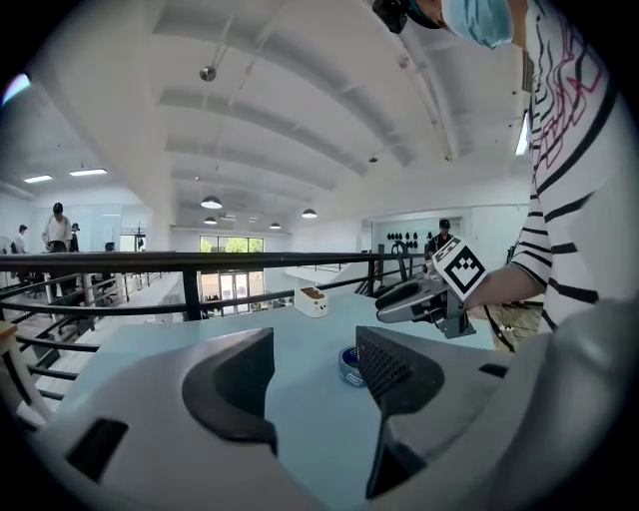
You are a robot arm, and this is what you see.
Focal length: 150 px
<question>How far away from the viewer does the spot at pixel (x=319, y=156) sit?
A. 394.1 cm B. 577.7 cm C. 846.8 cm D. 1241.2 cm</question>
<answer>A</answer>
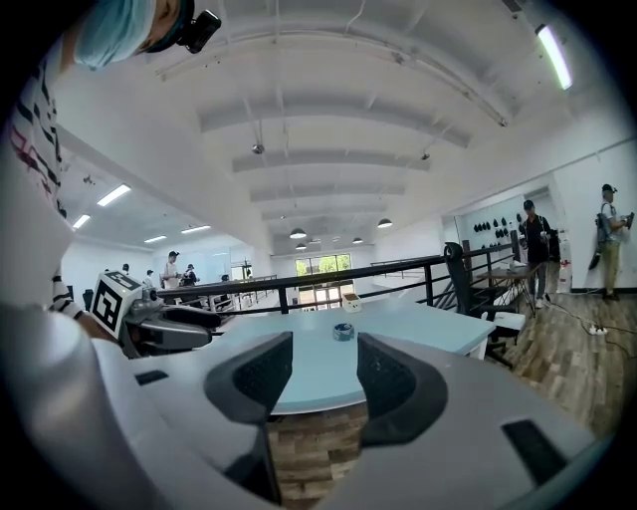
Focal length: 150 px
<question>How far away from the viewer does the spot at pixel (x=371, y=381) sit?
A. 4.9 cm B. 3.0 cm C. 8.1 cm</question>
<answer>C</answer>
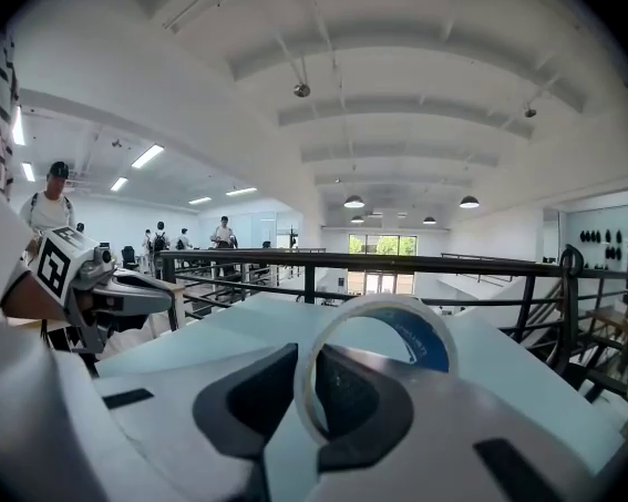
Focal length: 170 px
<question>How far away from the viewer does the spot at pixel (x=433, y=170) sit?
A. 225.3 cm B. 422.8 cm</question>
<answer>B</answer>
